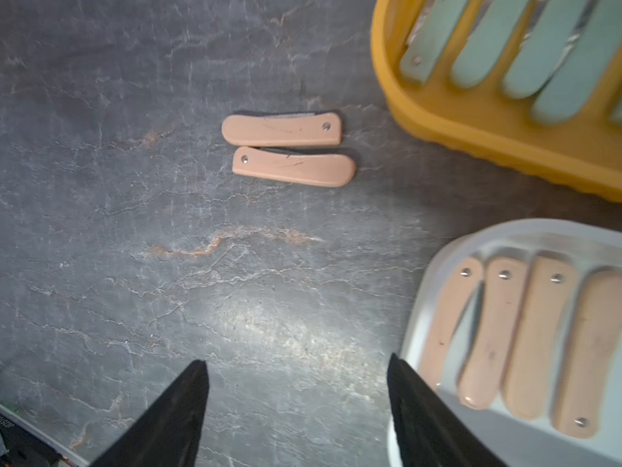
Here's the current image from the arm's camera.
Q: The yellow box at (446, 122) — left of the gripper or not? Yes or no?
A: No
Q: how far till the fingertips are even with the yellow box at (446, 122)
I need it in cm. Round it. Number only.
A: 7
